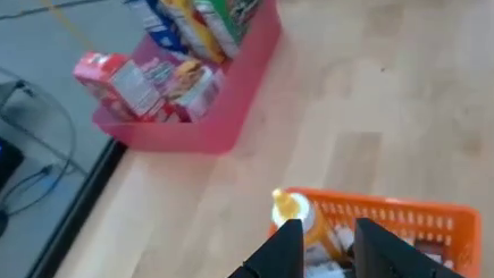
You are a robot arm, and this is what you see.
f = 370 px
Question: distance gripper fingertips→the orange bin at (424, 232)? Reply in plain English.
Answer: The orange bin at (424, 232) is located 20.4 cm from the end effector's fingertips.

